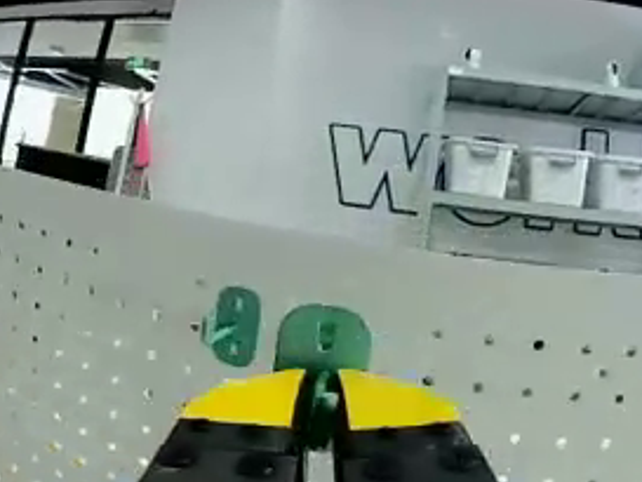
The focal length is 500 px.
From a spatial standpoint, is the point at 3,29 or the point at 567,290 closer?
the point at 567,290

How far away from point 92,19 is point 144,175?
6.864ft

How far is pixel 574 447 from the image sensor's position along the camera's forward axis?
0.735 feet

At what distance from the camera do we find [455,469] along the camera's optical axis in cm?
7.3

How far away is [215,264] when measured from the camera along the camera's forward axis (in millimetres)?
269

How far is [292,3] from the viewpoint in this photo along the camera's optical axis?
9.010 ft

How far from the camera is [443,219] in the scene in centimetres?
252.7

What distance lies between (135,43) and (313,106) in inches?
75.29

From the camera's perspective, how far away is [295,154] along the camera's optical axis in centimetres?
280.1

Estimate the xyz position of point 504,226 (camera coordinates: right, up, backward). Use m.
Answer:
(0.944, 0.046, -2.465)

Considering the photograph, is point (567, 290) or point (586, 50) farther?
point (586, 50)

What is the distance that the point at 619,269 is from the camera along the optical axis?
7.689ft

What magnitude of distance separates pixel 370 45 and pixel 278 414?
9.438 feet

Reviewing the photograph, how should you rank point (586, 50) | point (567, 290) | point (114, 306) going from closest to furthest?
1. point (567, 290)
2. point (114, 306)
3. point (586, 50)

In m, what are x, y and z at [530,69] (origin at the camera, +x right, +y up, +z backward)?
(1.182, 0.911, -2.493)

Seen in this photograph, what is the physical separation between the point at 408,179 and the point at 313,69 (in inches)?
33.53

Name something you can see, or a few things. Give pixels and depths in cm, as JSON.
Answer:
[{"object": "seated hook", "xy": [233, 325], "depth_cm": 26.6}, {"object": "plate", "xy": [50, 337], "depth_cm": 30.4}, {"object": "green hook assembly", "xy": [323, 337], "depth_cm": 13.6}]

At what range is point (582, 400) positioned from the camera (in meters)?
0.223
